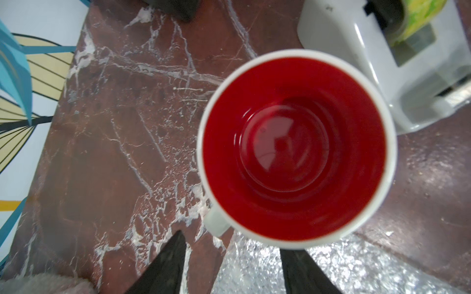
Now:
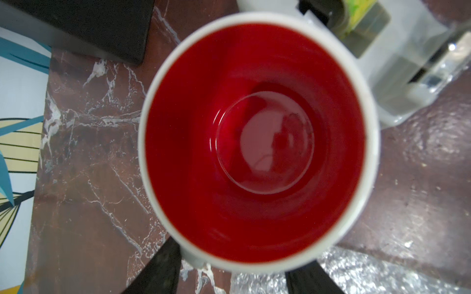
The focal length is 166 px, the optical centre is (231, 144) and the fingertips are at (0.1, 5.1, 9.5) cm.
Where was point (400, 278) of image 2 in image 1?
[376, 256]
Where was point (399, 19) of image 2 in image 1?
[444, 42]
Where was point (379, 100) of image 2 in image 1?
[404, 107]
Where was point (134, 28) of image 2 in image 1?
out of view
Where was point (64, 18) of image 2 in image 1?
out of view
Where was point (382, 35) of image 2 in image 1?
[425, 52]
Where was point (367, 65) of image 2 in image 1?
[406, 74]
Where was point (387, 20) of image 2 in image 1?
[432, 40]
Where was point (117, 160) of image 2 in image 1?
[145, 107]
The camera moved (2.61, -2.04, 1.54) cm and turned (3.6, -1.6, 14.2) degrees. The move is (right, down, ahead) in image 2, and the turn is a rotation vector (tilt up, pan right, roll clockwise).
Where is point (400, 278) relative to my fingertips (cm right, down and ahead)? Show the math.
In image 1: (376, 256)
Lens distortion: small
With the camera's turn undone = (376, 256) rotated by (-3.6, 1.6, -14.2) degrees = (417, 232)
Disparity in y = 232 - 278 = -46 px
Pixels from centre = 232 - 144 = 88 px
Depth = (focal length * move down - pixels from centre * move ahead) / disparity = (166 * (-2.04) - 88 * 1.54) / (-46) = (-338.64 - 135.52) / (-46) = -474.16 / (-46) = 10.3 cm
Right of the camera: about 10.6 cm
Down from the camera: about 7.8 cm
From the fingertips = (right, down, depth) - fingertips = (10.6, 7.8, 10.3) - (0.1, 5.1, 9.5) = (10.5, 2.7, 0.8) cm
Between the fingers? no
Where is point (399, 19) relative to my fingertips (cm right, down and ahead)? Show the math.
In image 1: (444, 42)
Lens distortion: small, but non-square pixels can throw off triangulation
Estimated depth: about 8.1 cm
Right of the camera: about 8.3 cm
Down from the camera: about -5.7 cm
From the fingertips = (right, down, depth) - fingertips = (8.3, -5.7, 8.1) - (0.1, 5.1, 9.5) = (8.2, -10.8, -1.4) cm
Between the fingers? no
